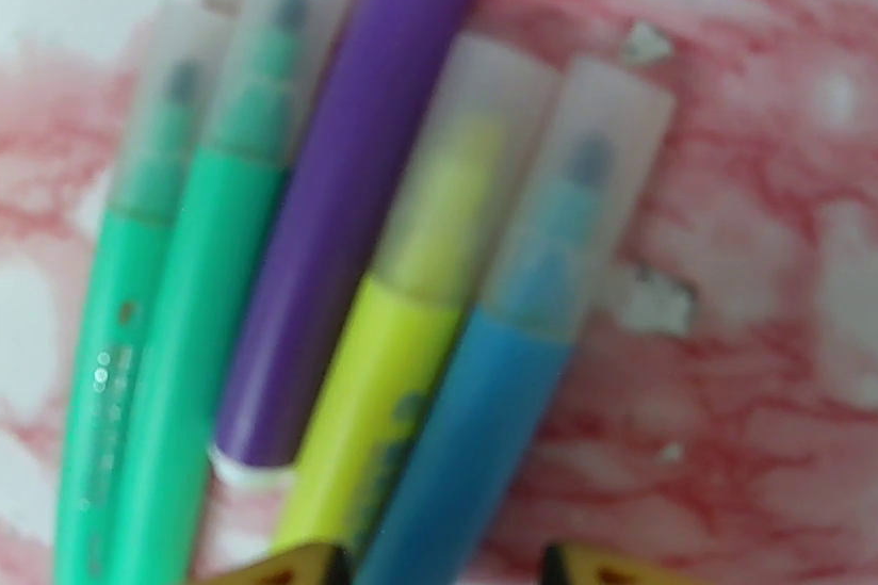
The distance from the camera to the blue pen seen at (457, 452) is 95 mm.
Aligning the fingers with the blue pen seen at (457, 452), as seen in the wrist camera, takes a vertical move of 14 mm up.
